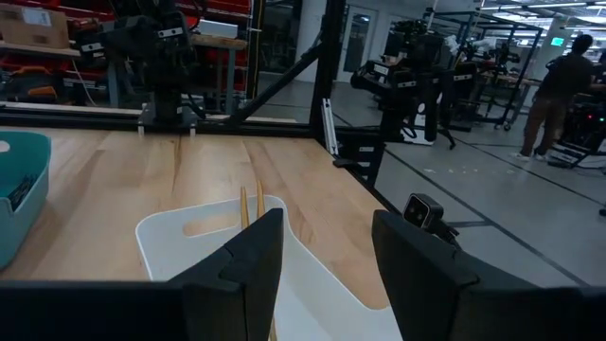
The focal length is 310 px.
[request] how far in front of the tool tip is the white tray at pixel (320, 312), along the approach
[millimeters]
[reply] 133
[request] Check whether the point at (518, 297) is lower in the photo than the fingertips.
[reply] yes
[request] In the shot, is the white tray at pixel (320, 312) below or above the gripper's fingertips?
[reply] below
